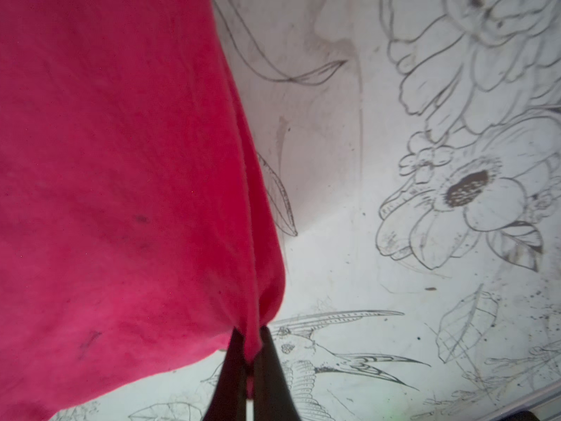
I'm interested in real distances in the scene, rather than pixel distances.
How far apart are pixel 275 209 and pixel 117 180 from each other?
2.62 inches

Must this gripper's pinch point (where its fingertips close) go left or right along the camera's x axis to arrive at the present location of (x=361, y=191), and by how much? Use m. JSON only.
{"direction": "right", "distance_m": 0.048}

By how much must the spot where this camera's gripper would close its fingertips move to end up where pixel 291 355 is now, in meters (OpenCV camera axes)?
(0.016, 0.032, 0.051)

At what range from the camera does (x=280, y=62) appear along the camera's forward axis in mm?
90

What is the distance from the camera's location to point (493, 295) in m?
0.164

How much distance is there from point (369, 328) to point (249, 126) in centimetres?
13.1

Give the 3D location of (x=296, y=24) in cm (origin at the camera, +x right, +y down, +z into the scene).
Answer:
(0.5, -6.4, 8.7)

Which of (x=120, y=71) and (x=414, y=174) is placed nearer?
(x=120, y=71)

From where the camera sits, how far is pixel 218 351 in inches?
5.19

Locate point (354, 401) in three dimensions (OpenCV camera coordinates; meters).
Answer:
(0.051, 0.124, 0.174)

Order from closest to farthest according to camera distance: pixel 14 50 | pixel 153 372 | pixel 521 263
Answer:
1. pixel 14 50
2. pixel 153 372
3. pixel 521 263

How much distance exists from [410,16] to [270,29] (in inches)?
2.15

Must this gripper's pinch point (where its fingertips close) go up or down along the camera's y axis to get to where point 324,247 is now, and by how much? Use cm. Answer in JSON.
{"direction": "up", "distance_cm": 3.2}

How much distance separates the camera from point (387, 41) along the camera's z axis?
0.097m

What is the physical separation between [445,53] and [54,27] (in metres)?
0.143

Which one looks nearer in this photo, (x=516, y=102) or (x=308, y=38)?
(x=308, y=38)

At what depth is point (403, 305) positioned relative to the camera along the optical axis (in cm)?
15.1

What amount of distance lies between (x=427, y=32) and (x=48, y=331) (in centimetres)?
19.9

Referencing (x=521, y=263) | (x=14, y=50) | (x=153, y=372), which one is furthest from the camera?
(x=521, y=263)

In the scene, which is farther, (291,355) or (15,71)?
(291,355)

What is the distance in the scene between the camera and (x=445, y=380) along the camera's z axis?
0.612 ft

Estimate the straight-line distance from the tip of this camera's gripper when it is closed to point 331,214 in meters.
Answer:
0.063

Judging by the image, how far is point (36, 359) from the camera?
10.1 centimetres

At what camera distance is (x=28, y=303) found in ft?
0.285

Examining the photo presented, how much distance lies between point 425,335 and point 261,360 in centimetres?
13.6

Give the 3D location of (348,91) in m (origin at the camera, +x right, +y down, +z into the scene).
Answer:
(0.027, -0.046, 0.100)

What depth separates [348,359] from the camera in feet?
0.517
